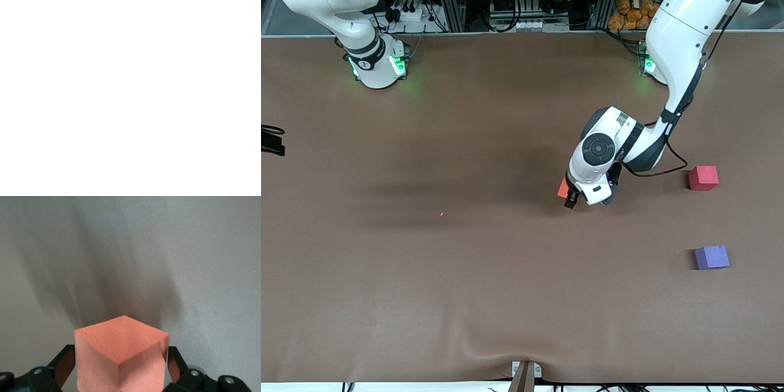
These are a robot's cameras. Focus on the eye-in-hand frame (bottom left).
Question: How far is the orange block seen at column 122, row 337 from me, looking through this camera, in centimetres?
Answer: 12.9 centimetres, roughly.

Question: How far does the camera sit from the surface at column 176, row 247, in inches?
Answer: It's 6.0 inches away.

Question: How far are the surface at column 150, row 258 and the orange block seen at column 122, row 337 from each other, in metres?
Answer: Around 0.081 metres, point to point.

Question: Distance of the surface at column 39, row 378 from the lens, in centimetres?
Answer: About 9.7 centimetres.

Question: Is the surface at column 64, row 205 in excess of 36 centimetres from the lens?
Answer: no

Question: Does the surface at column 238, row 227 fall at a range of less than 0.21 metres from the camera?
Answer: yes

